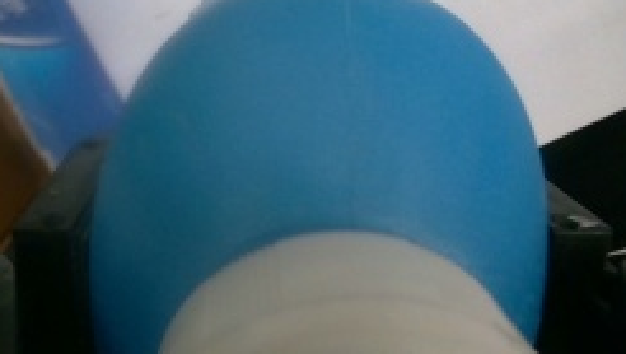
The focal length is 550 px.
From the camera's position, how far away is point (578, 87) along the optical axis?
1.472 ft

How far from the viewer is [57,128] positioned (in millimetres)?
278

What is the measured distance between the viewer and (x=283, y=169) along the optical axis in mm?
68

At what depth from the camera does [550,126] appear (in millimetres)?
457

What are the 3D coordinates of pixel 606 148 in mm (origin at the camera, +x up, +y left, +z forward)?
(30, -287, 595)

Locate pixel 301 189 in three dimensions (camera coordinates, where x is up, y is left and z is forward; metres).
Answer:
(-0.001, 0.002, 0.068)

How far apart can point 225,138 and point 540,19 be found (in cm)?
41.4

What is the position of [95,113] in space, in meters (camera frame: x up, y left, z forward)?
(0.041, 0.143, 0.345)

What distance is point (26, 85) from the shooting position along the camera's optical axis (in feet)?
0.857

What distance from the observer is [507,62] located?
17.13 inches

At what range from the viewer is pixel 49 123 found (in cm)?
27.1

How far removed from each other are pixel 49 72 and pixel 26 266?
26.1 centimetres

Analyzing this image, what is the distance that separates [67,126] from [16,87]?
45mm

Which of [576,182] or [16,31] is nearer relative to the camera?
[16,31]

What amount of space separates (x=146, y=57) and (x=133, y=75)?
17 mm

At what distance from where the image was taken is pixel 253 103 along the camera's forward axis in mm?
71

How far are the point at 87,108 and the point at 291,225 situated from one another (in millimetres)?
307

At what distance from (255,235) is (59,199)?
0.109 ft

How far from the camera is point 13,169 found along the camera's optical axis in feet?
1.274
